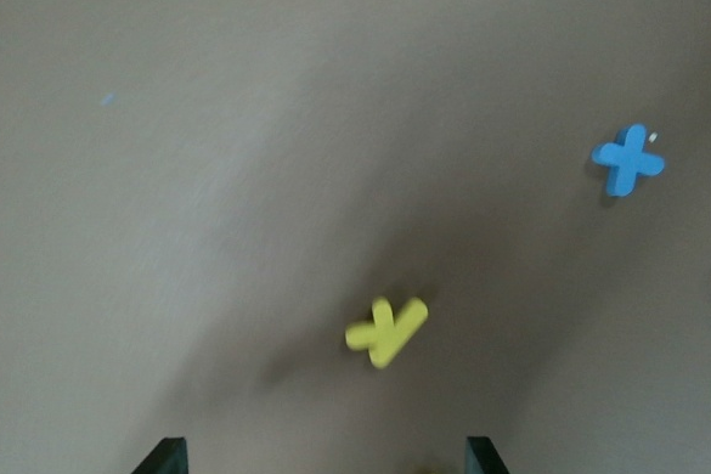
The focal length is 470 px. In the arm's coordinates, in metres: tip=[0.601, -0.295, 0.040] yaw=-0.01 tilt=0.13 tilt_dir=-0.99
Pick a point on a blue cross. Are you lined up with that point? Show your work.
Blue cross: at (625, 156)
Spot straight below the gripper: (326, 385)
Error right in the picture: about 0.135 m
Error up in the picture: about 0.098 m
Picture right, in the arm's axes = (cos(yaw), sin(yaw)) = (cos(-0.01), sin(-0.01)) = (1.000, -0.010)
Picture up, in the arm's axes = (-sin(yaw), cos(yaw)) = (0.010, 1.000)
Move = error right * picture right + error up * picture up = 0.135 * (1.000, -0.010) + 0.098 * (0.010, 1.000) = (0.136, 0.097) m
Target = tip + move = (0.601, -0.295) + (0.136, 0.097) = (0.737, -0.198) m
Length of the move = sqrt(0.136^2 + 0.097^2) = 0.167 m
Lined up (within 0.02 m)? 0.167 >= 0.02, so no
